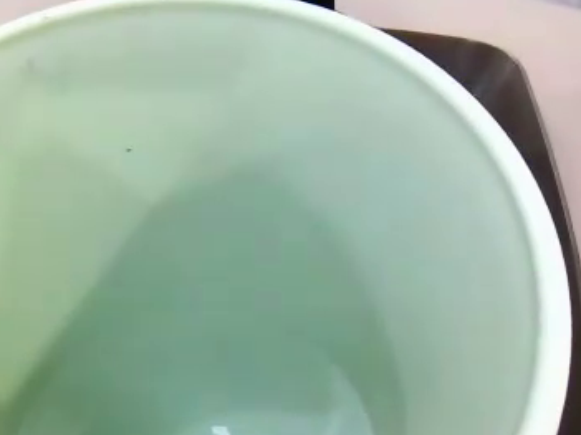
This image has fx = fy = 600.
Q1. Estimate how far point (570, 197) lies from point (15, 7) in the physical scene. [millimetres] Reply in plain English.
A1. The actual distance between point (15, 7) and point (570, 197) is close to 387 mm.

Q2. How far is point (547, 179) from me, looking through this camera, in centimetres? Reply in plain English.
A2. From the lens, point (547, 179) is about 25.9 cm away.

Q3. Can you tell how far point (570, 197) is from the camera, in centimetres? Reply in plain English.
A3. The estimated depth of point (570, 197) from the camera is 27.0 cm.

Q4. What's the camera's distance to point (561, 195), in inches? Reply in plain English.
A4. The distance between the lens and point (561, 195) is 10.0 in.

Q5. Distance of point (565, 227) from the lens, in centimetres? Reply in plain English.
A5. From the viewpoint of this photo, point (565, 227) is 24.5 cm away.

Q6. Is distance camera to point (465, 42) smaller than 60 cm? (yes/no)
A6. yes

